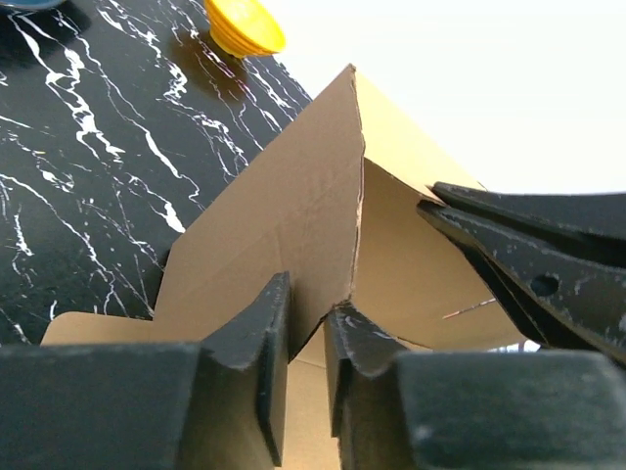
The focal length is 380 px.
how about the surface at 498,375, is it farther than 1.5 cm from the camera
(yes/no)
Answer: Yes
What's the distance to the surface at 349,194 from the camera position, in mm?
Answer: It's roughly 130 mm from the lens.
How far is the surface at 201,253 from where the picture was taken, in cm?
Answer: 22.0 cm.
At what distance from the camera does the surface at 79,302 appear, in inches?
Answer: It's roughly 8.6 in from the lens.
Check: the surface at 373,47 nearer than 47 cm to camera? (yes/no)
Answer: No
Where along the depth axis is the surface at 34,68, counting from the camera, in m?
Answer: That's 0.281 m.
